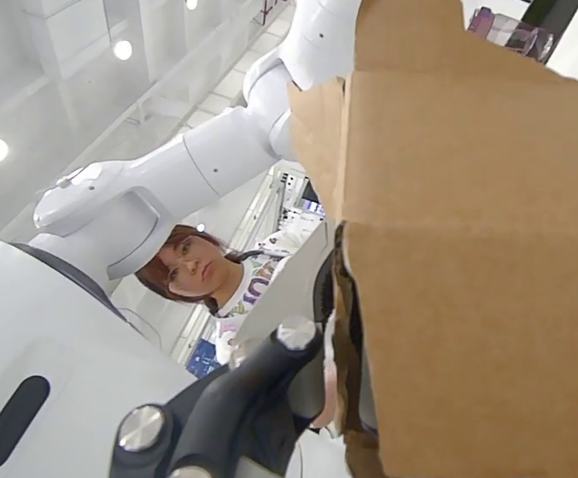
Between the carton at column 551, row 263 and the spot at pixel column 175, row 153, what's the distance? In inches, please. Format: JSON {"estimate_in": 19}
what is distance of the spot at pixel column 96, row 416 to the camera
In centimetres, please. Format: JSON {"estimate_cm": 38}
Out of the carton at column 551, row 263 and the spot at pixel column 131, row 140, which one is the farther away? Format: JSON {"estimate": "spot at pixel column 131, row 140"}
